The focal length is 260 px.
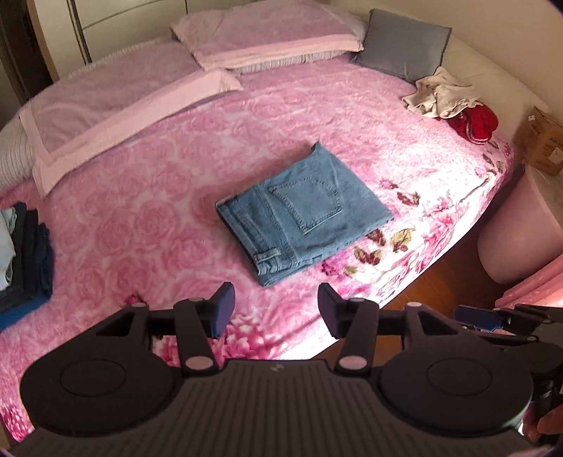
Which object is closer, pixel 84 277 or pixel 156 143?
pixel 84 277

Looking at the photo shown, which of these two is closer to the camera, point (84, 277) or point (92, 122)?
point (84, 277)

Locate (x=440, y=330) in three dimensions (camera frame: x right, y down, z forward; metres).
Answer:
(0.056, 0.036, 0.072)

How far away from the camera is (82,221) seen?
54.5cm

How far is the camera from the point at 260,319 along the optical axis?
1.438 ft

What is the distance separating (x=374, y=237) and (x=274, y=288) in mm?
237

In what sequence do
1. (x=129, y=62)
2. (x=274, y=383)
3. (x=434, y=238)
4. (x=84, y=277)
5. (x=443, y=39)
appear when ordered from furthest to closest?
(x=443, y=39) > (x=129, y=62) > (x=434, y=238) > (x=84, y=277) > (x=274, y=383)

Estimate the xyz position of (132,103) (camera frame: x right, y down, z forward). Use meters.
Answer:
(-0.437, -0.372, 0.651)

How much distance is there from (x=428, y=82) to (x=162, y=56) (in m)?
1.064

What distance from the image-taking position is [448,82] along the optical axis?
84.4cm

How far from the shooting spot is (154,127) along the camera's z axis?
0.736 meters

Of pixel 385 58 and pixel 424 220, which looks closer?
pixel 424 220

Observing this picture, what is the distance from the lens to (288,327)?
17.04 inches

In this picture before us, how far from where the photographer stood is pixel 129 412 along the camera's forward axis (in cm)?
3.8

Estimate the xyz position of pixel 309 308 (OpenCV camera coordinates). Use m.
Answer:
(0.059, 0.149, 0.451)

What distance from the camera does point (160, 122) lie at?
749mm

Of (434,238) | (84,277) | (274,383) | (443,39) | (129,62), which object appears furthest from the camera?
(443,39)

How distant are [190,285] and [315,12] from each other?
1.209 metres

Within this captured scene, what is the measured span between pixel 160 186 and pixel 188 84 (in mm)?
367

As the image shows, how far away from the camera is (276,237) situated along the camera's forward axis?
1.545ft

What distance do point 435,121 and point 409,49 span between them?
408 mm

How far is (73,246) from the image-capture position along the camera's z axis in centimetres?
50.2

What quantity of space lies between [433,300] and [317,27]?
50.31 inches
